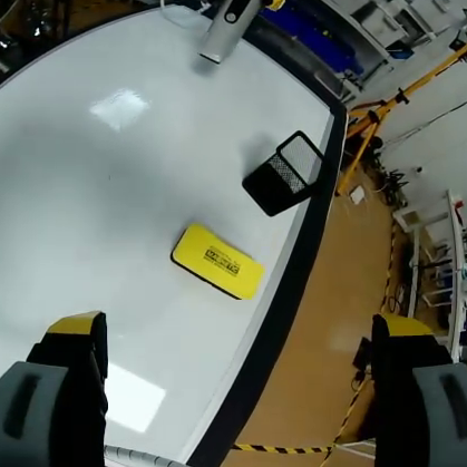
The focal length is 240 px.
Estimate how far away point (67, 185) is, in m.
0.232
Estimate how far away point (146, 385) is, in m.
0.202
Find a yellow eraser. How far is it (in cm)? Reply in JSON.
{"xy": [203, 254], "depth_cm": 26.6}
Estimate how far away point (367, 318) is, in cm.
152.0
